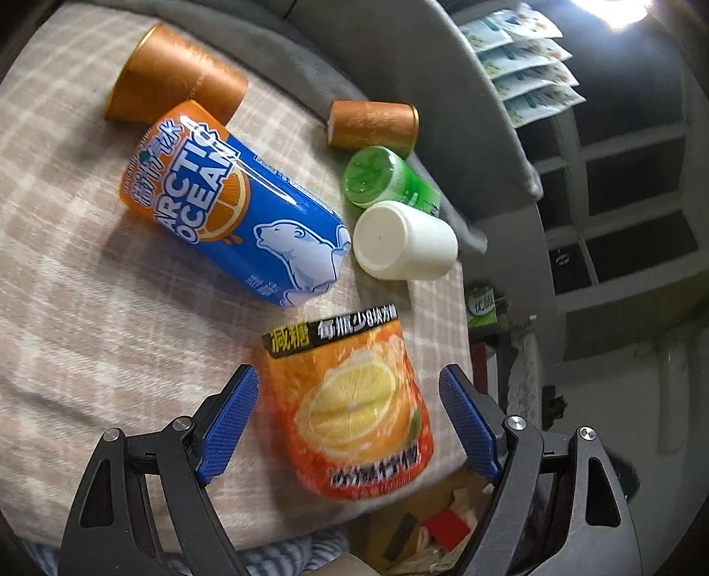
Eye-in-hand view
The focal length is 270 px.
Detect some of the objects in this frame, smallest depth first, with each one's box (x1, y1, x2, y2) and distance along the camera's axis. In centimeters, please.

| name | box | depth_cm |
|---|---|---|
| orange lemon drink bottle | [120, 101, 351, 307] | 9.5 |
| orange lemon drink bottle | [263, 304, 433, 499] | 11.3 |
| brown paper cup | [327, 101, 419, 158] | 23.0 |
| green transparent bottle | [342, 146, 440, 217] | 24.0 |

